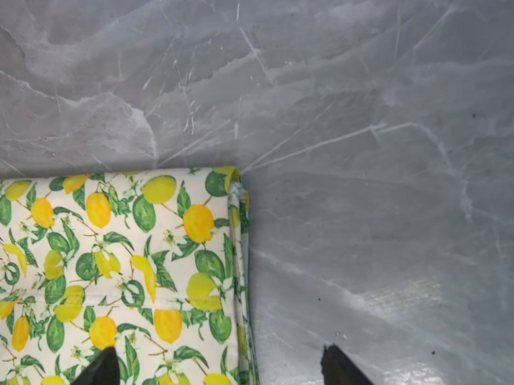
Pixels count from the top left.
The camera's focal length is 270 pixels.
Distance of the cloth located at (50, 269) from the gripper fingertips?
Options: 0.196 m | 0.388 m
0.196 m
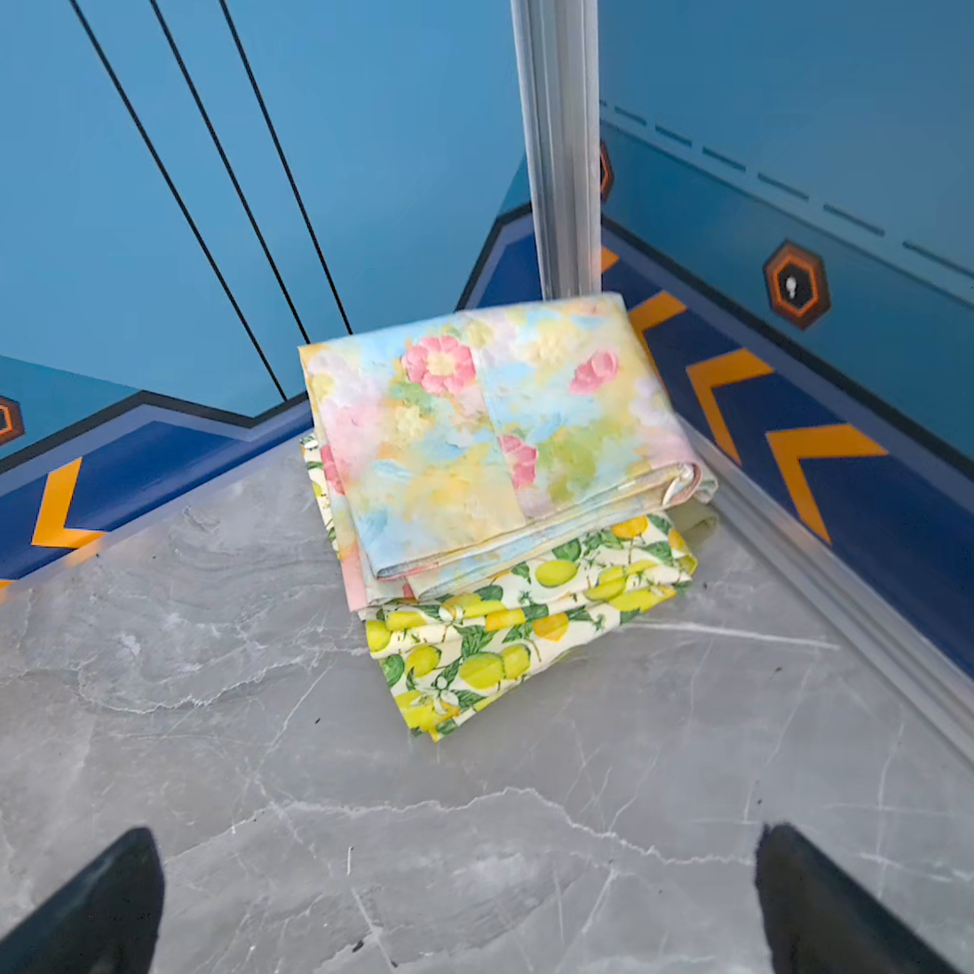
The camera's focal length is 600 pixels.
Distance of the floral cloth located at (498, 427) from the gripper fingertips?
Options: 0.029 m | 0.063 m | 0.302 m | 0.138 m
0.302 m
